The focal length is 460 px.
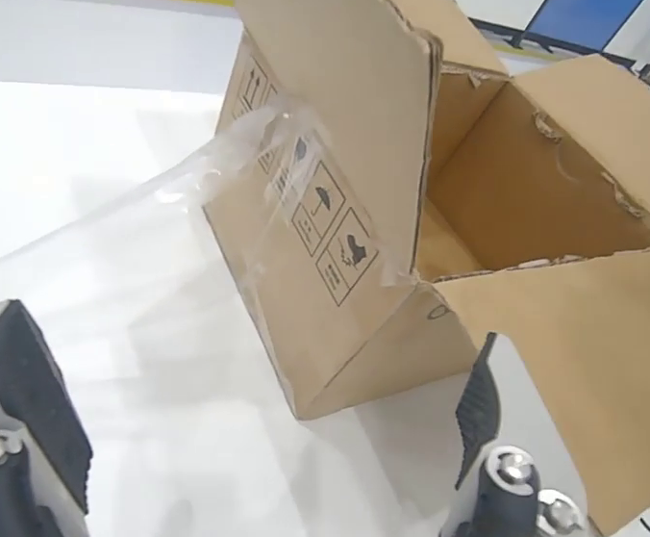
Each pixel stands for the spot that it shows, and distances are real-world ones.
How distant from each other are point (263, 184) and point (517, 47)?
4.185 meters

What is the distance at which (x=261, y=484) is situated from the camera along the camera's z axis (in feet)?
0.919

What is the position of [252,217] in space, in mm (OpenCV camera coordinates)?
(-54, -38, 345)

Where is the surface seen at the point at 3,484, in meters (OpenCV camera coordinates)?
(-0.054, 0.036, 0.067)

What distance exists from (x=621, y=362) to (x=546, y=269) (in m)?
0.059

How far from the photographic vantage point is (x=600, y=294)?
0.898 feet

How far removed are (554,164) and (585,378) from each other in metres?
0.311

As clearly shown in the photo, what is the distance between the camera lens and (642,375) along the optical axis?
23.8cm

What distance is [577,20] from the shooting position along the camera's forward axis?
4026 mm

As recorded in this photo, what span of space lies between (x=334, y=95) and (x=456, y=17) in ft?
1.281

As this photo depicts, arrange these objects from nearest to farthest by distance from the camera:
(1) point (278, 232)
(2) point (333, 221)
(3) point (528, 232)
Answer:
1. (2) point (333, 221)
2. (1) point (278, 232)
3. (3) point (528, 232)

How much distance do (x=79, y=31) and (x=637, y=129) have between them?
1886mm

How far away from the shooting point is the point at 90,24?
1.751 meters

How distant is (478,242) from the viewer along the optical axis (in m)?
0.547

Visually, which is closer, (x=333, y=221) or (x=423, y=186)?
(x=423, y=186)

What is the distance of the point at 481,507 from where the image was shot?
79 millimetres

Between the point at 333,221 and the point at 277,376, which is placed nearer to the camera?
the point at 333,221

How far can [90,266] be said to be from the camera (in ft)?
1.102

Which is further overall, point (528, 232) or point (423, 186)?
point (528, 232)

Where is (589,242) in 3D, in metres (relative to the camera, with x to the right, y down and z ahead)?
(0.240, -0.022, 0.455)

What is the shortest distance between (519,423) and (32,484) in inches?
3.76

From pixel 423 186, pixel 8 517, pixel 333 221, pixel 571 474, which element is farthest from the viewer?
pixel 333 221

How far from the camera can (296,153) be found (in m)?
0.292
